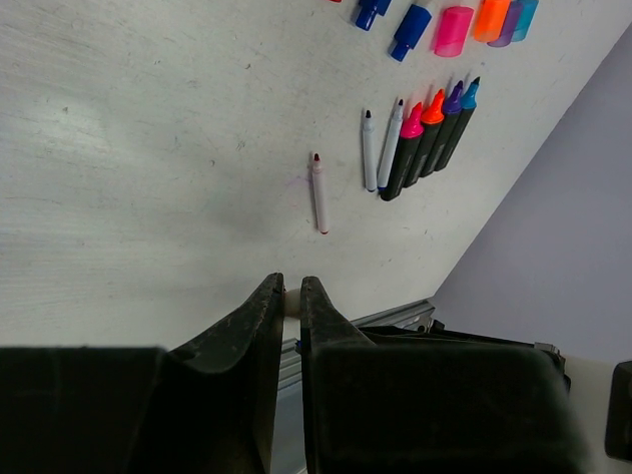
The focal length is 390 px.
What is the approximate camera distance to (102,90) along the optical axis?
0.524ft

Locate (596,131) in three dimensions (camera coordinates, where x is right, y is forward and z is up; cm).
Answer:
(49.0, 69.2, 18.4)

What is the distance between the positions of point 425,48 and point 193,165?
0.198 metres

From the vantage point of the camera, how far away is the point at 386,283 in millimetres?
560

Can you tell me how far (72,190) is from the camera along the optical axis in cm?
17.6

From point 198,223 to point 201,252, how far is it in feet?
0.082

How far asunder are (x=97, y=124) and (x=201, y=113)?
0.050 m

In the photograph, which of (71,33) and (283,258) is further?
(283,258)

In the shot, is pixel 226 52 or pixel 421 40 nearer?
pixel 226 52

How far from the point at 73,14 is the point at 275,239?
0.198 metres

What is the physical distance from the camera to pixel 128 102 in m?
0.170

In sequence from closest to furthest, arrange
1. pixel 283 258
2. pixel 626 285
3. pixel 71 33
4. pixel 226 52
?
pixel 71 33
pixel 226 52
pixel 283 258
pixel 626 285

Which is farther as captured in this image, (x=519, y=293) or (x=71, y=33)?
(x=519, y=293)

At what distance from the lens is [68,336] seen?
0.223 meters

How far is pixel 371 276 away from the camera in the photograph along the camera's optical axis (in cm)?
50.1

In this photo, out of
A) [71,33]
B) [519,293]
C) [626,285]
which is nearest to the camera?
[71,33]

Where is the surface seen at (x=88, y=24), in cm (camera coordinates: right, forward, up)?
(-8.5, 14.3, 7.9)

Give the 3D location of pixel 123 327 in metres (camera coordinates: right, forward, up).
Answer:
(-0.125, 0.251, -0.059)

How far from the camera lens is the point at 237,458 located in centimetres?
6.8

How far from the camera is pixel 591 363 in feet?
0.637

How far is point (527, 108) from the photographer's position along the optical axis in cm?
53.3

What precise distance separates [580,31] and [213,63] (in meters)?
0.525

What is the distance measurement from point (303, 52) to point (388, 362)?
219mm
